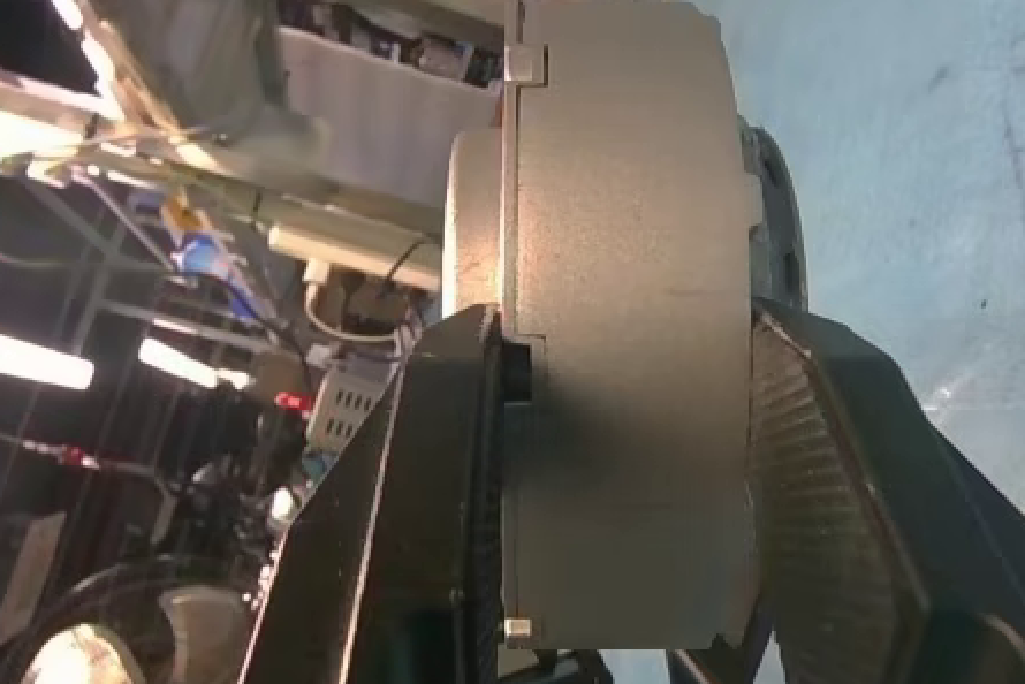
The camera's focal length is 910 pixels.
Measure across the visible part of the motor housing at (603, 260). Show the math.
True size ~ 7.5 cm
Endpoints: (603, 1), (603, 648)
Size in the image = 648 - 1 = 647 px
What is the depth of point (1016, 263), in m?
0.223
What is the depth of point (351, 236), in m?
1.001
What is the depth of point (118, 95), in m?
0.809
